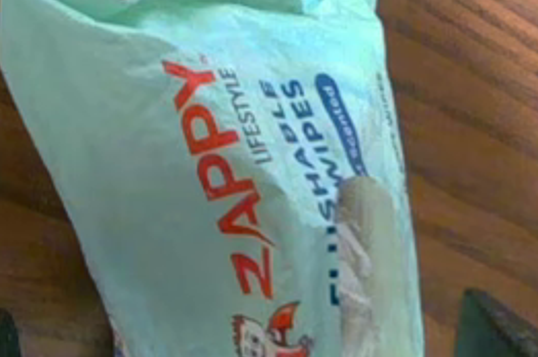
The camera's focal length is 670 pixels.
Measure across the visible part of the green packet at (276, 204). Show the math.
Physical span ≈ 4.2 cm
Edges: (77, 229), (405, 189)
Apparent span = √((405 − 77)² + (229 − 189)²) = 330 px
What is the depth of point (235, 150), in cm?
7.5
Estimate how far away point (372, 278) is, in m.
0.080
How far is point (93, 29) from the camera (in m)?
0.079
